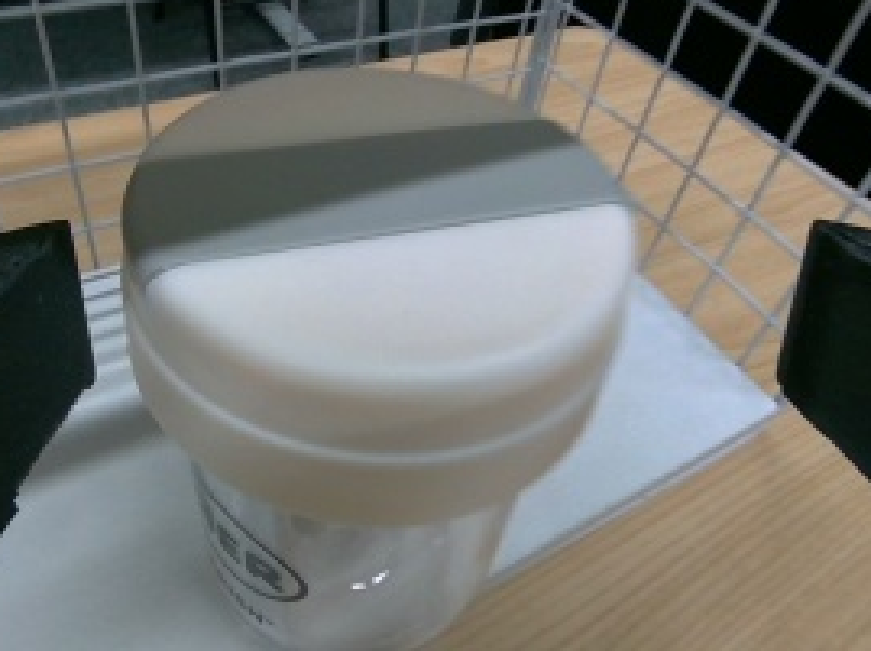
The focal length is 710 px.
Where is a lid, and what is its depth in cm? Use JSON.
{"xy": [377, 225], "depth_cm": 9.9}
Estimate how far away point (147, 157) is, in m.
0.107
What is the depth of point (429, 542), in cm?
11.7
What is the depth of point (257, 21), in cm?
180.6
